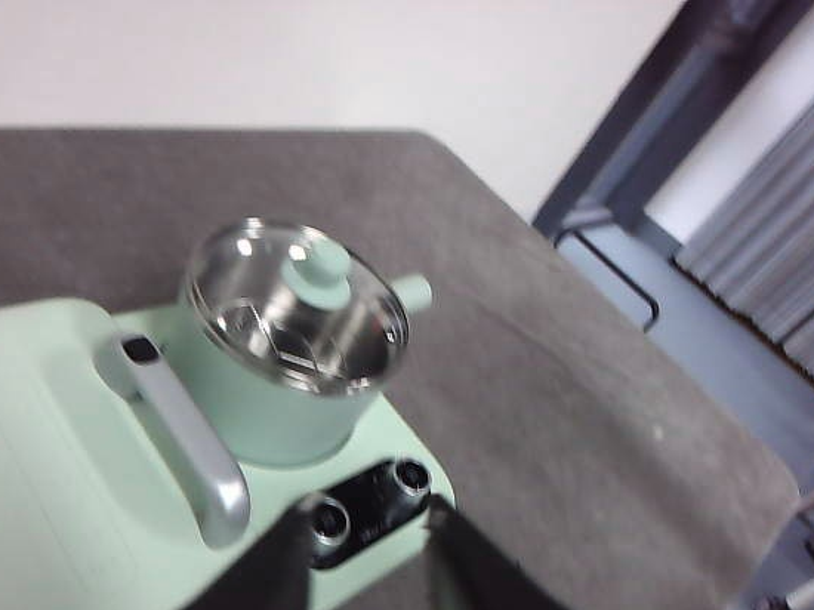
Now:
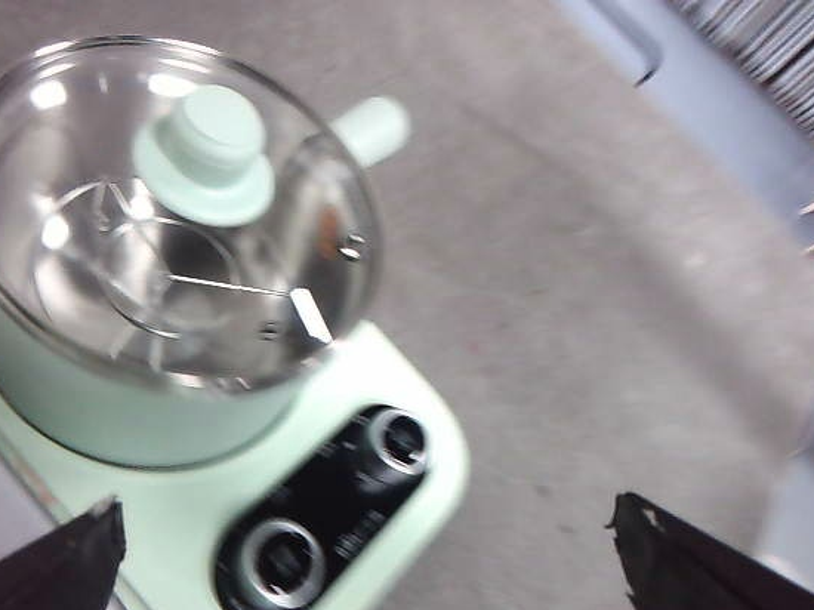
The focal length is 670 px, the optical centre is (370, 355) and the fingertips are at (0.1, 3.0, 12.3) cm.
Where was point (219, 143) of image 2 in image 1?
[328, 265]
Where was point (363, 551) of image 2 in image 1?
[376, 541]
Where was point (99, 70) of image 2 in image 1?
[267, 240]
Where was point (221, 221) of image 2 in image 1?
[320, 306]
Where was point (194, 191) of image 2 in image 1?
[310, 289]
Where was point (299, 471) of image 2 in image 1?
[343, 483]
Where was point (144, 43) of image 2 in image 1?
[294, 226]
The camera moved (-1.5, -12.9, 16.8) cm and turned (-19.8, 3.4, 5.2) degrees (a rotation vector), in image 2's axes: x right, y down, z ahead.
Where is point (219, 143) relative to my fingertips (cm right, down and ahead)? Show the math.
Match in image 1: (328, 265)
Lens distortion: small
Corrected for the turn = (328, 265) rotated by (19.8, -3.4, -5.2) degrees = (260, 13)
Shift in y = 13 - 143 = -130 px
Pixels from centre = 13 - 355 = -342 px
Depth = (focal length * move down - pixels from centre * move ahead) / shift = (670 * (-12.9) - (-342) * 16.8) / (-130) = (-8643 - (-5745.6)) / (-130) = -2897.4 / (-130) = 22.3 cm
Right of the camera = (x - centre x) * depth / focal length = (219 - 370) * 22.3 / 670 = -5.0 cm
Down from the camera = (y - centre y) * depth / focal length = (143 - 355) * 22.3 / 670 = -7.1 cm
Offset = (right, down, depth) - fingertips = (-5.0, -7.1, 22.3) - (0.1, 3.0, 12.3) = (-5.1, -10.1, 10.0) cm
Is that point where the fingertips would close? no
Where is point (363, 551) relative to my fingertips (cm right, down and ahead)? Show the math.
Match in image 1: (376, 541)
Lens distortion: small
Corrected for the turn = (376, 541) rotated by (19.8, -3.4, -5.2) degrees = (342, 306)
Shift in y = 306 - 551 = -245 px
Pixels from centre = 306 - 355 = -49 px
Depth = (focal length * move down - pixels from centre * move ahead) / shift = (670 * (-12.9) - (-49) * 16.8) / (-245) = (-8643 - (-823.2)) / (-245) = -7819.8 / (-245) = 31.9 cm
Right of the camera = (x - centre x) * depth / focal length = (363 - 370) * 31.9 / 670 = -0.3 cm
Down from the camera = (y - centre y) * depth / focal length = (551 - 355) * 31.9 / 670 = 9.3 cm
Offset = (right, down, depth) - fingertips = (-0.3, 9.3, 31.9) - (0.1, 3.0, 12.3) = (-0.4, 6.3, 19.6) cm
Is that point where the fingertips would close? no
